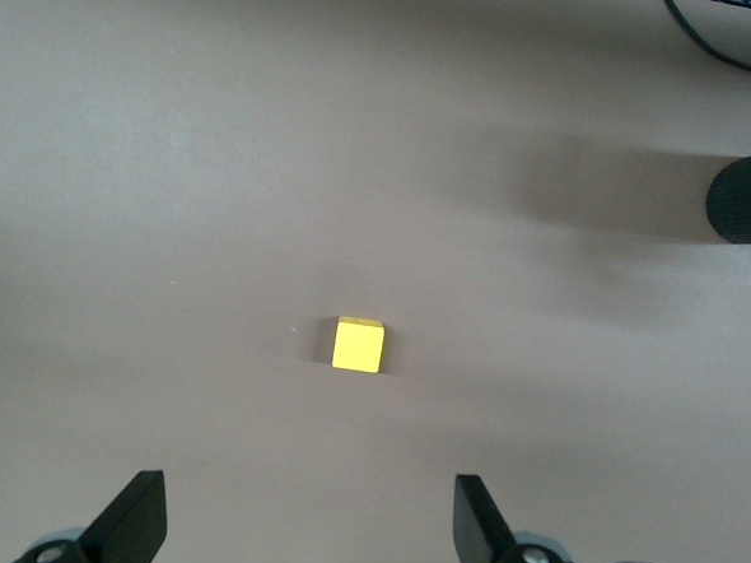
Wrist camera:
Is the yellow block less than 470 mm from the gripper's fingertips? Answer in JSON. Answer: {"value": true}
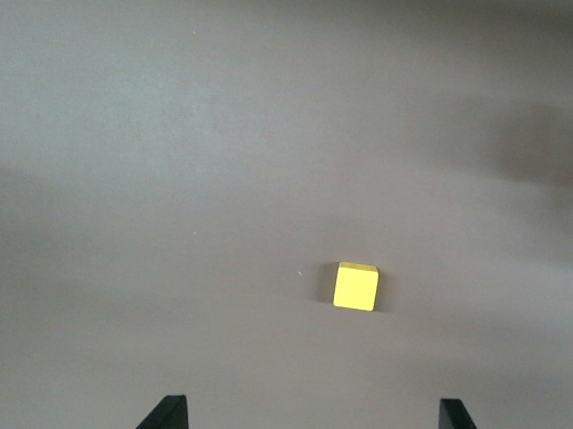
Is the yellow block less than 200 mm from the gripper's fingertips? Answer in JSON. Answer: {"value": false}
